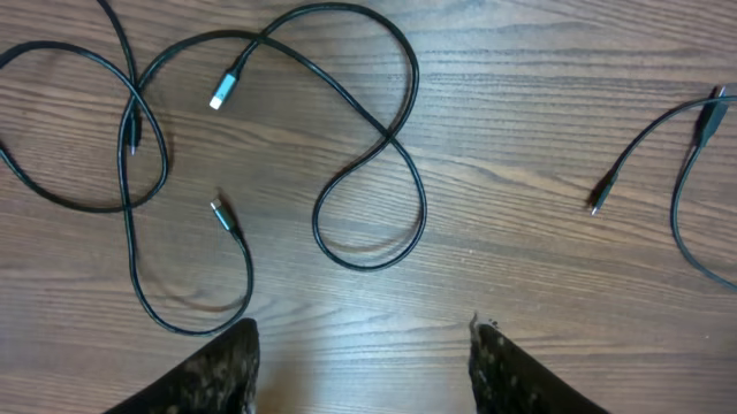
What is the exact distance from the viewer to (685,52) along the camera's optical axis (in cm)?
29.7

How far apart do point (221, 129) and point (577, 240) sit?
1.089 feet

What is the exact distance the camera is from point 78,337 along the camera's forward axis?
0.359m

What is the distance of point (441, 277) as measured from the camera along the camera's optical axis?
356mm

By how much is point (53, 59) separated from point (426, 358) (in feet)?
1.360

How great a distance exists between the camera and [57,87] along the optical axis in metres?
0.284

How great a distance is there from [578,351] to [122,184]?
0.469 m

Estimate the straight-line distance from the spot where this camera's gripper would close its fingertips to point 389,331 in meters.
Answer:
0.295

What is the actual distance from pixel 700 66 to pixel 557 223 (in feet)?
0.548

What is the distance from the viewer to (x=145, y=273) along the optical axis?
339 millimetres

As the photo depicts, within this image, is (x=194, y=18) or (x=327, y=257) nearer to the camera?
(x=194, y=18)

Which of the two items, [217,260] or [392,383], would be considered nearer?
[217,260]

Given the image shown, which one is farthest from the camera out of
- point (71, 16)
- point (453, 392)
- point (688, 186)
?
point (453, 392)

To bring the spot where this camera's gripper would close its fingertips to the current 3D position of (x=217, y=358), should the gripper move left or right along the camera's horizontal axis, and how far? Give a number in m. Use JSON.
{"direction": "left", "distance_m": 0.028}

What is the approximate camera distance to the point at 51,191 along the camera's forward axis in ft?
1.016

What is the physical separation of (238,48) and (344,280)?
21.5cm

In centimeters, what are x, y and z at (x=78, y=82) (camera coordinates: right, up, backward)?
(-22.2, 9.6, -28.3)

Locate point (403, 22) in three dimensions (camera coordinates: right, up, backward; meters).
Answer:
(0.026, 0.140, -0.280)

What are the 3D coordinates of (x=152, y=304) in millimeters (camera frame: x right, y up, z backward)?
(-205, -91, -350)

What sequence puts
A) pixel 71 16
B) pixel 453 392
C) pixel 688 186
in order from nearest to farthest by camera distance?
pixel 71 16 → pixel 688 186 → pixel 453 392

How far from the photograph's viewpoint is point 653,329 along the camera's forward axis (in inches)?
15.38

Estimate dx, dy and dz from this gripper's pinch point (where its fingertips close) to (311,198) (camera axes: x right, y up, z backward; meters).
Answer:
(-0.049, 0.042, -0.228)

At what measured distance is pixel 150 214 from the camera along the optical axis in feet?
1.053

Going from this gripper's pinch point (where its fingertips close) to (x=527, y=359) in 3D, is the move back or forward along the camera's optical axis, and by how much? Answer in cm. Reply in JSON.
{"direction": "back", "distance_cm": 2.3}

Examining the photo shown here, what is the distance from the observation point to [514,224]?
0.341 m

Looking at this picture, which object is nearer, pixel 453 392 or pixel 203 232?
pixel 203 232

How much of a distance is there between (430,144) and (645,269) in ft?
0.834
